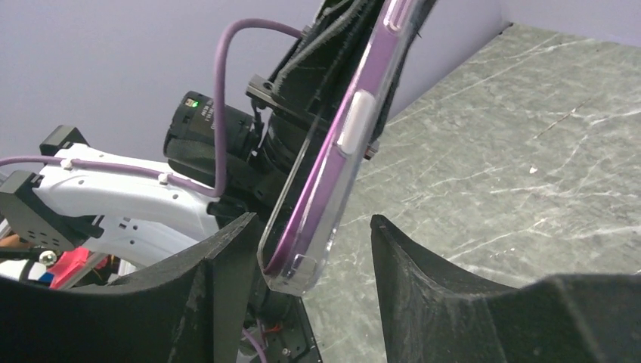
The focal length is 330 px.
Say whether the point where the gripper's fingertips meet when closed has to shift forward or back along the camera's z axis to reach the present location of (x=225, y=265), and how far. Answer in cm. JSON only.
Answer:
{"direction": "back", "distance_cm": 4.6}

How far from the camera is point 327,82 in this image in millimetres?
152

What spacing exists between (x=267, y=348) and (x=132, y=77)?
527mm

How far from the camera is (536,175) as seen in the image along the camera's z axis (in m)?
0.492

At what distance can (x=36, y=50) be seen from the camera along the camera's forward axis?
512 millimetres

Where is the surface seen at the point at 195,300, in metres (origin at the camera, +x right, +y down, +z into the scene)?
(-0.032, 0.030, 0.080)

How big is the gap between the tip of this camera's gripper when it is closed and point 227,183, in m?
0.127

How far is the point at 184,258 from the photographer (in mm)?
93

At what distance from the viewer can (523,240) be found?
44.6 centimetres

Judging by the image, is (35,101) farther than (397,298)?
Yes

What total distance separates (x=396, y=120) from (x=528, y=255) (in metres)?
0.412

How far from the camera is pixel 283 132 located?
0.696ft

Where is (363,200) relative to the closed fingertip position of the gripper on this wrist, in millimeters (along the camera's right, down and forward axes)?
(79, 21, 508)

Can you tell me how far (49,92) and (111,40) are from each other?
0.139 meters

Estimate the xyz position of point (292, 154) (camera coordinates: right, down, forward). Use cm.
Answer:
(-2.3, -1.7, 22.2)

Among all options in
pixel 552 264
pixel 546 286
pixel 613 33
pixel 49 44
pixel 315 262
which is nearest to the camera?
pixel 546 286

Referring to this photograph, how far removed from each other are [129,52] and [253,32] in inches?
8.46

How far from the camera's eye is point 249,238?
13.2 centimetres

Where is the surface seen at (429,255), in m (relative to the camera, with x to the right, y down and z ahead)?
(0.030, 0.022, 0.096)

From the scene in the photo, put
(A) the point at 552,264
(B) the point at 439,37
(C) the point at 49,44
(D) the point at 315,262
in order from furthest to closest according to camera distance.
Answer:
(B) the point at 439,37 > (C) the point at 49,44 > (A) the point at 552,264 > (D) the point at 315,262

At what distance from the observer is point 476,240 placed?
48.1cm

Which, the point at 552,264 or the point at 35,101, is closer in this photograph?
the point at 552,264

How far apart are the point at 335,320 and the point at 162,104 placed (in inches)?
19.61

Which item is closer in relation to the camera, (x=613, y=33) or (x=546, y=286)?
(x=546, y=286)

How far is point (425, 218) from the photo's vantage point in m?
0.552

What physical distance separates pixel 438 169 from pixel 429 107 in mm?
181

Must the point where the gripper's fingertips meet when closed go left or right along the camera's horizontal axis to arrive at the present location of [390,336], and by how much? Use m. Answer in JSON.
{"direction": "right", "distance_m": 0.026}
